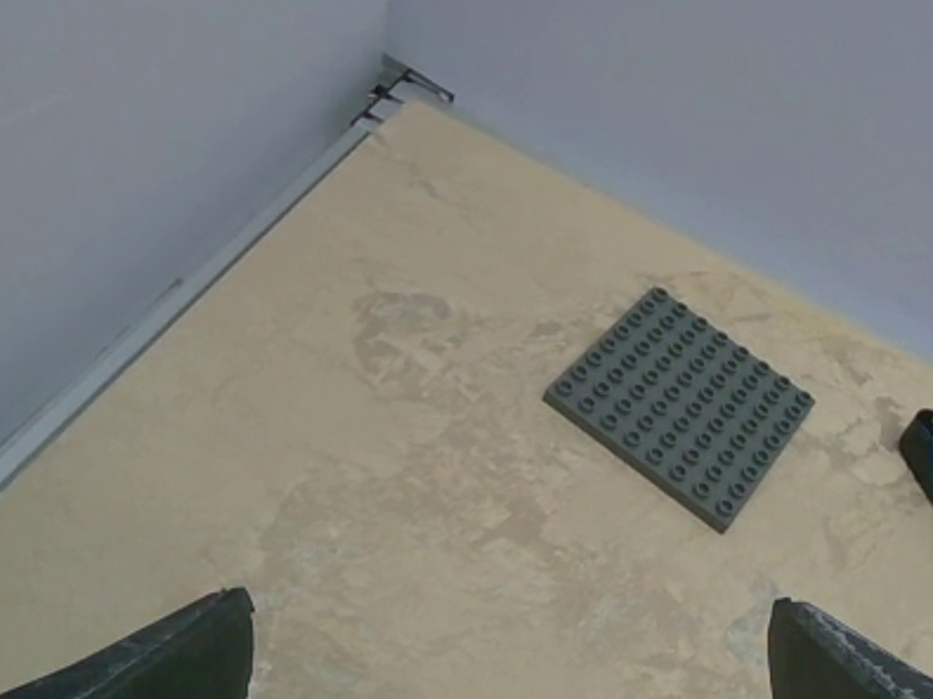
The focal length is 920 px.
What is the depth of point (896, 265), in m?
0.639
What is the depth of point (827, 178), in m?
0.615
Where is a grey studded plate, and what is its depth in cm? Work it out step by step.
Position in the image: (664, 390)
Endpoints: (598, 338), (769, 467)
Span in the image = sqrt((769 - 598)^2 + (467 - 338)^2) = 214 px
Actual span ≈ 12.7 cm
Depth = focal length * actual span / span in the image = 920 * 12.7 / 214 = 54.6 cm
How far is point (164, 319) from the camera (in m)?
0.488
